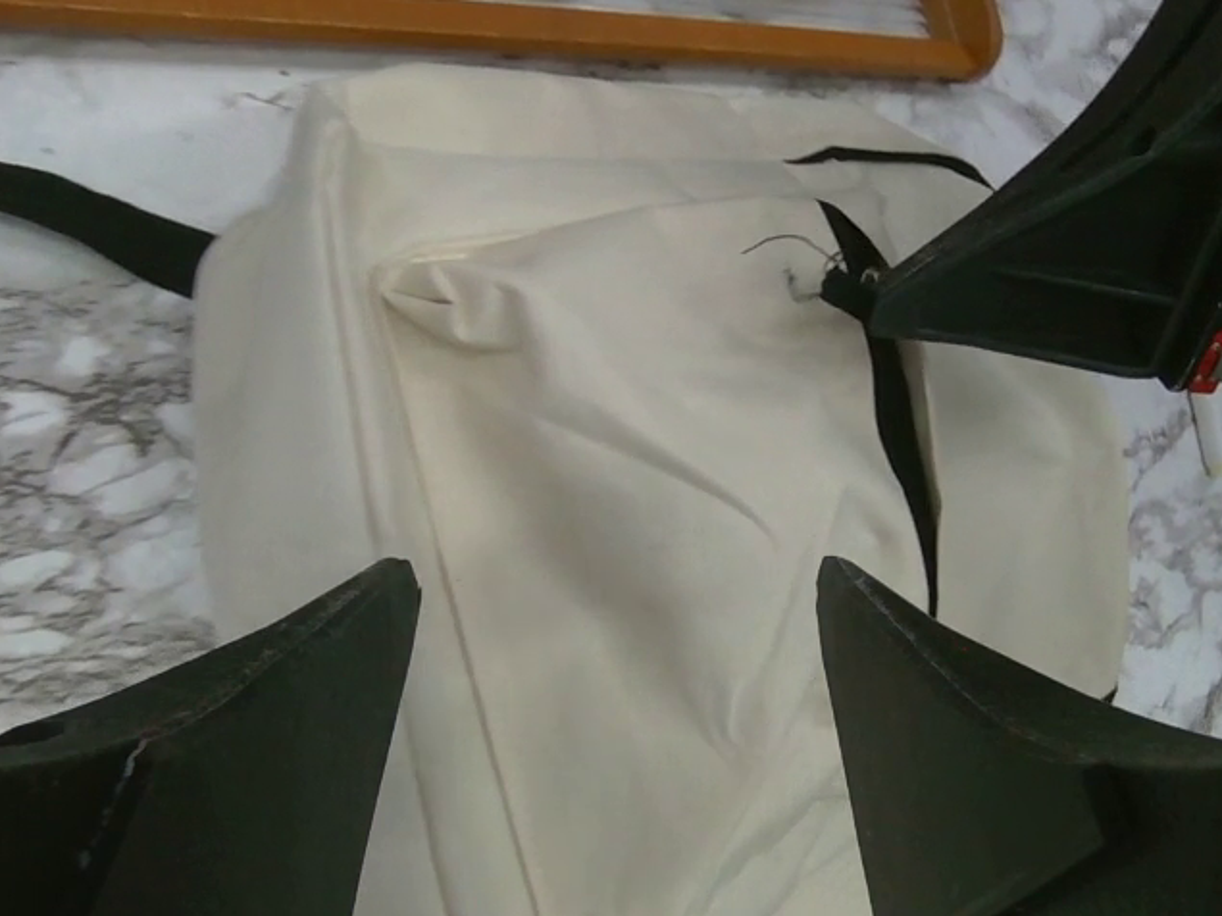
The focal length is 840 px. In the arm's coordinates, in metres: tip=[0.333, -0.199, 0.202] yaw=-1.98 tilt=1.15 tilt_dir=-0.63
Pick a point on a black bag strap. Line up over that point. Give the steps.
Black bag strap: pixel (25, 203)
Spot straight below the gripper: (462, 612)
Error right in the image ~ -0.137 m
Error up in the image ~ 0.135 m
Image right, in the arm's axes = (cos(yaw), sin(yaw)) = (cos(-1.98), sin(-1.98)) = (-0.398, -0.917)
Image up, in the arm's axes = (-sin(yaw), cos(yaw)) = (0.917, -0.398)
Move = error right * image right + error up * image up = -0.137 * (-0.398, -0.917) + 0.135 * (0.917, -0.398) = (0.178, 0.072) m
Target = tip + move = (0.333, -0.199) + (0.178, 0.072) = (0.511, -0.127) m
Distance to move = sqrt(0.178**2 + 0.072**2) = 0.192 m
Already lined up (within 0.02 m)? 0.192 >= 0.02, so no
